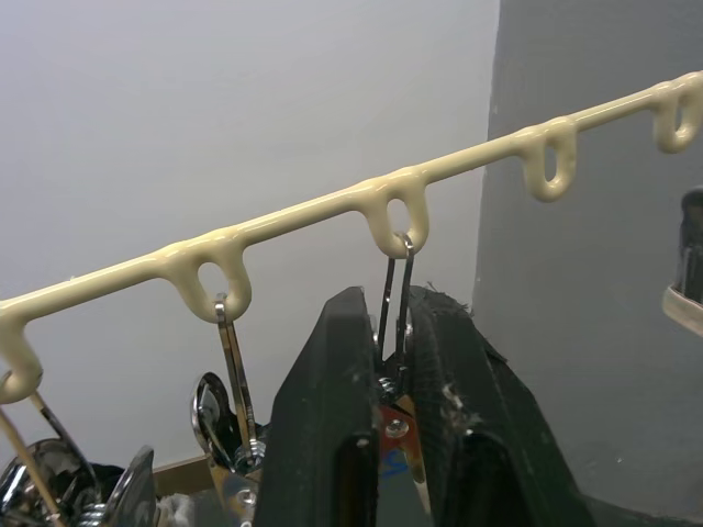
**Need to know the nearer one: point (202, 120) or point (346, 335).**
point (346, 335)

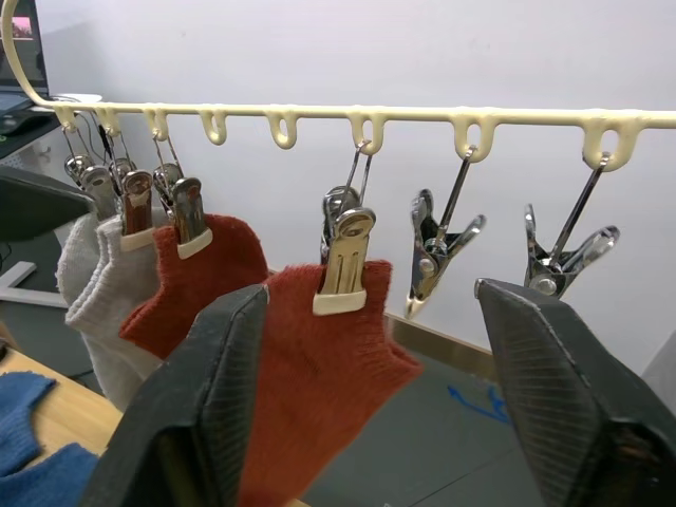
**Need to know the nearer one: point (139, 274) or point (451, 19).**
point (139, 274)

